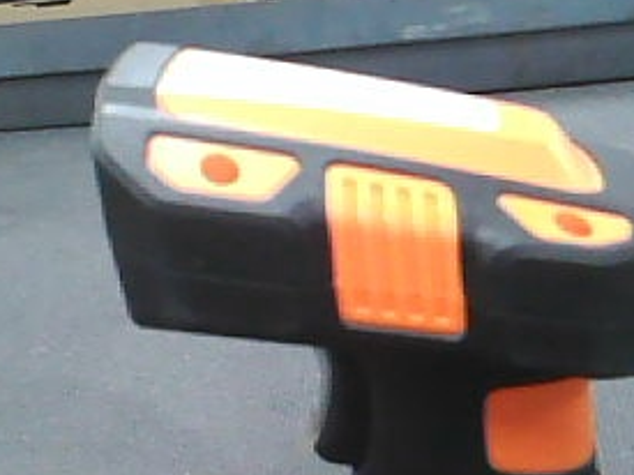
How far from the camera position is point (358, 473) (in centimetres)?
22.7

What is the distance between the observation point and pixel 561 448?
220mm

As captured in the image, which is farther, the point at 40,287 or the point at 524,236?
the point at 40,287

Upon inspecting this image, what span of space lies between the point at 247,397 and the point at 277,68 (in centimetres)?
26.2

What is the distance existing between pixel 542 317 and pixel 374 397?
0.134 ft

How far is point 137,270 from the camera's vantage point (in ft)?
0.603

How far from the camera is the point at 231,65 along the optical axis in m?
0.210

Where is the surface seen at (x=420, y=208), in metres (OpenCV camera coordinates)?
(0.017, -0.005, 0.188)

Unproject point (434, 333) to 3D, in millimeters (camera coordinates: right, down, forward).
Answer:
(20, 17, 193)

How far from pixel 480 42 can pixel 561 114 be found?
3.32 inches

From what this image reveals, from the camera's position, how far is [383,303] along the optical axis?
19.0cm

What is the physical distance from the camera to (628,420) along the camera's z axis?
1.351 ft

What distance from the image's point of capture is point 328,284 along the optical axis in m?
0.188

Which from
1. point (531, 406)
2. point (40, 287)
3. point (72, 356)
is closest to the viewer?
point (531, 406)

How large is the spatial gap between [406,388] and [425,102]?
53mm

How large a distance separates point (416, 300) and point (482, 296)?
0.011 metres

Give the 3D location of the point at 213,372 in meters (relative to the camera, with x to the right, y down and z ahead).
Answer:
(-0.043, 0.058, 0.479)

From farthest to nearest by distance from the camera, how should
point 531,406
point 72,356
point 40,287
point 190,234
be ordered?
1. point 40,287
2. point 72,356
3. point 531,406
4. point 190,234

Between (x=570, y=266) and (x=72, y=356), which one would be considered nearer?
(x=570, y=266)

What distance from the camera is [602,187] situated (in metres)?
0.202

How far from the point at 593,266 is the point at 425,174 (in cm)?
3.2

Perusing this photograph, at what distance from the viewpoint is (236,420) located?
1.448 ft

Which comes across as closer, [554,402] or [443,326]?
[443,326]
